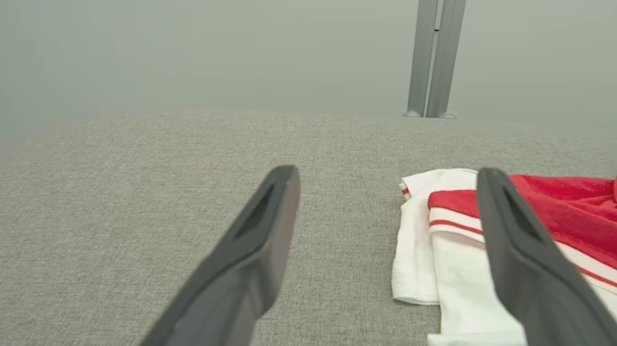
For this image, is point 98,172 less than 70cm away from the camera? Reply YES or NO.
YES.
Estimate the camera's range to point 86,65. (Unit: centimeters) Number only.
81.1
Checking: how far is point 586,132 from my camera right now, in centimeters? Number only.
45.6
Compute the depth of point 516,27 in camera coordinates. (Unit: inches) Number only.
27.9
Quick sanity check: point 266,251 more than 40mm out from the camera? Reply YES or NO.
YES.
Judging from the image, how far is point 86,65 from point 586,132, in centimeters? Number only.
78.4
